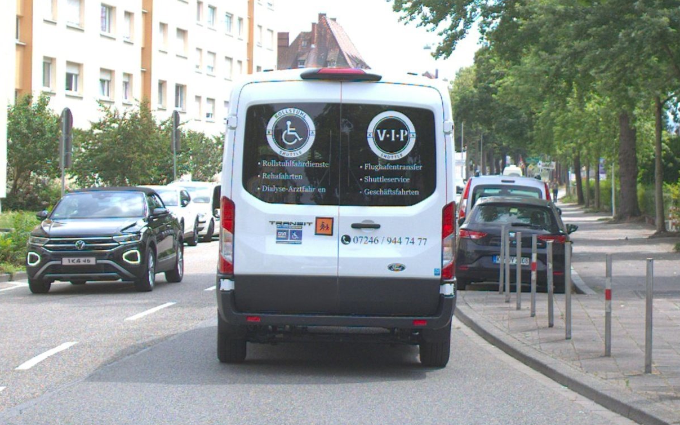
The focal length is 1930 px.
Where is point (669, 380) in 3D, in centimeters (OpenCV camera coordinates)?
(255, 129, 1492)

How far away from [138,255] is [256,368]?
12.0 m

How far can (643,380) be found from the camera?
15.0m

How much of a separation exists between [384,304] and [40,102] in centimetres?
5371

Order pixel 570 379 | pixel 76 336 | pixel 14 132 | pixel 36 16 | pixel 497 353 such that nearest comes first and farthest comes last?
pixel 570 379
pixel 497 353
pixel 76 336
pixel 14 132
pixel 36 16

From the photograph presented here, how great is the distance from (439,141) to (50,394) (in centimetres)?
372

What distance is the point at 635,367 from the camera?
52.1ft

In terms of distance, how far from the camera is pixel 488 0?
74.5 metres

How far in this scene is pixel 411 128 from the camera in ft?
51.1

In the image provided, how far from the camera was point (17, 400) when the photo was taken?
1364 cm

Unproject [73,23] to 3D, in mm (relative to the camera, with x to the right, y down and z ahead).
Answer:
(-10500, -7413, 76236)

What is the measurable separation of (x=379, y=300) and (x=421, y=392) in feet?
3.01

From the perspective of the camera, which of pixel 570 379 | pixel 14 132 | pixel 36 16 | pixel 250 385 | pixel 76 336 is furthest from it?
pixel 36 16

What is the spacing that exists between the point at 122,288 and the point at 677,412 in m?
16.2

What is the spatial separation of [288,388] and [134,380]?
3.94ft

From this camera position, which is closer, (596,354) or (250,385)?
(250,385)

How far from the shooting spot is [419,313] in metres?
15.3

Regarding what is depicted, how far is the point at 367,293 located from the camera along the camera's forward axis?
596 inches

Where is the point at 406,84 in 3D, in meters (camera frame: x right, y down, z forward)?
(0.53, -1.01, 15.36)

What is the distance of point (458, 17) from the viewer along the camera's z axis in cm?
7554

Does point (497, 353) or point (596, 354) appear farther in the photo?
point (497, 353)

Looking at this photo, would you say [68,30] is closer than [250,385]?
No

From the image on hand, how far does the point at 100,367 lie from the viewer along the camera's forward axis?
53.0 ft
